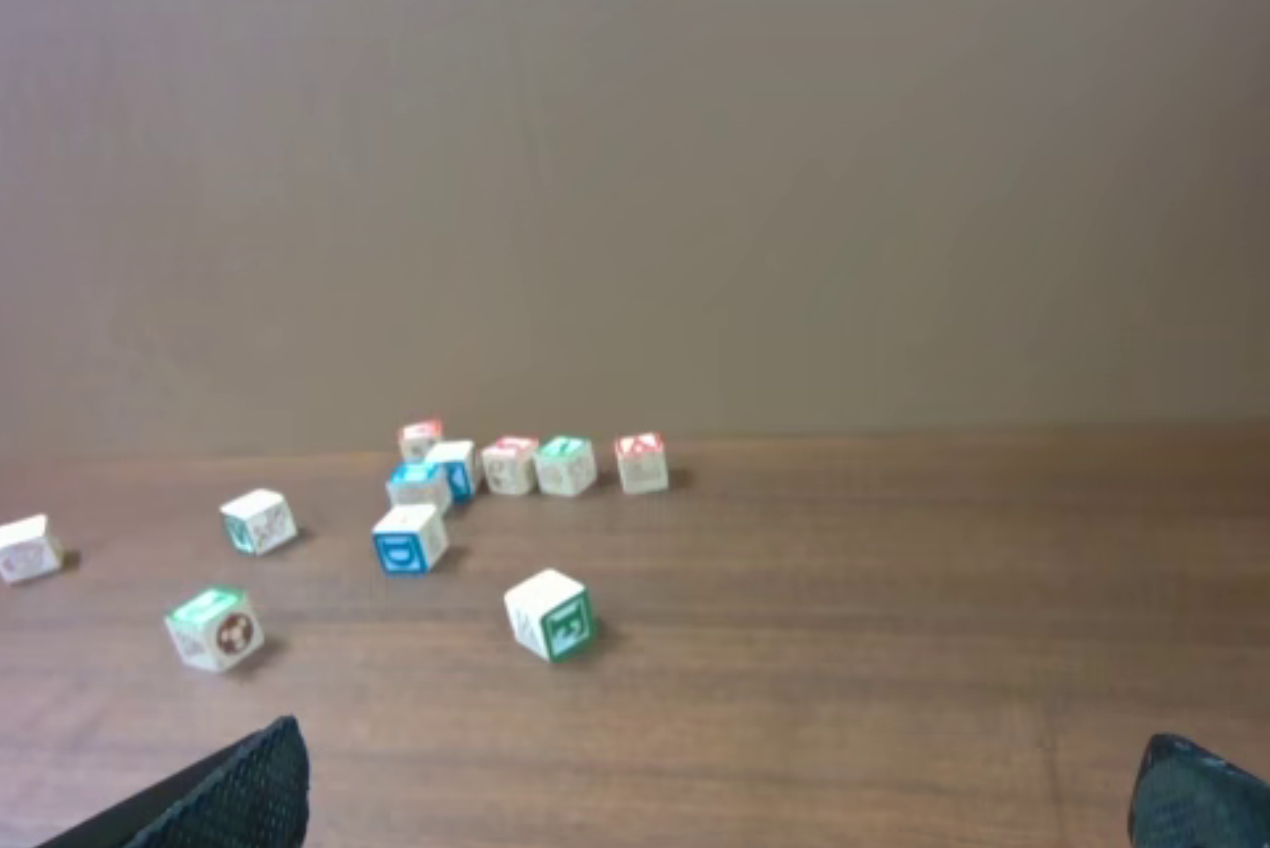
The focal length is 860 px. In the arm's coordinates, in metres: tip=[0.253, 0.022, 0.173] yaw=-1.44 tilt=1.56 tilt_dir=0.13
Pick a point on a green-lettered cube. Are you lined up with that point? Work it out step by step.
Green-lettered cube: at (550, 608)
Where the gripper would land if it went straight down: below the image
Offset right in the image ≈ -0.098 m
Offset up in the image ≈ 0.270 m
Image right, in the arm's axes = (cos(yaw), sin(yaw)) = (cos(-1.44), sin(-1.44)) = (0.130, -0.991)
Image up, in the arm's axes = (-sin(yaw), cos(yaw)) = (0.991, 0.130)
Move = offset right × image right + offset up × image up = -0.098 × (0.130, -0.991) + 0.270 × (0.991, 0.130) = (0.255, 0.132) m
New position = tip + move = (0.253, 0.022) + (0.255, 0.132) = (0.508, 0.154) m
Distance to move = √(0.255² + 0.132²) = 0.287 m
Lined up (within 0.02 m)? 0.287 ≥ 0.02, so no
